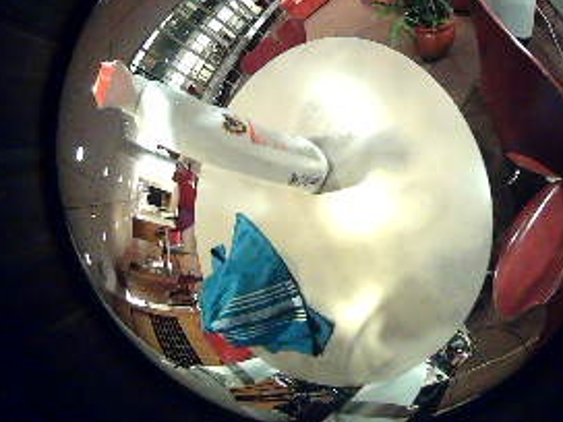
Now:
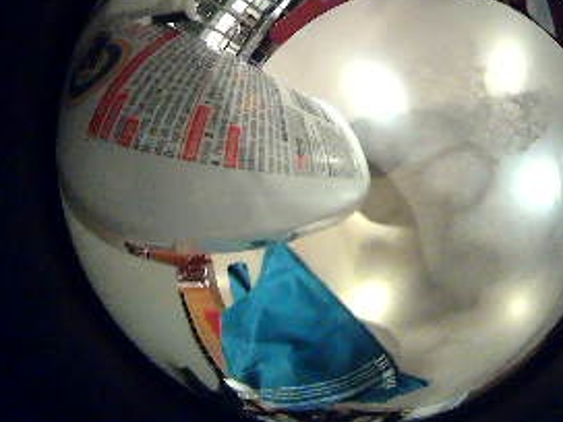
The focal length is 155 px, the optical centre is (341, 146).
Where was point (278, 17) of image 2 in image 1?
[252, 38]
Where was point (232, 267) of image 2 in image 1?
[214, 250]
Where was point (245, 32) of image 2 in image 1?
[220, 52]
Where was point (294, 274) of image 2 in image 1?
[250, 233]
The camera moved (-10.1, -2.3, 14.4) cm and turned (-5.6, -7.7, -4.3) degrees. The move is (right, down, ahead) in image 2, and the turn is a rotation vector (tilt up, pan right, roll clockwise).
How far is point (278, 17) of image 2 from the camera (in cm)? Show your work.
Match in image 1: (252, 38)
Lens distortion: too large to triangulate
Depth ≈ 383.4 cm
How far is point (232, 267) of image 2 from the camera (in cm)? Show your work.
Match in image 1: (214, 250)
Lens distortion: too large to triangulate
Depth ≈ 21.9 cm
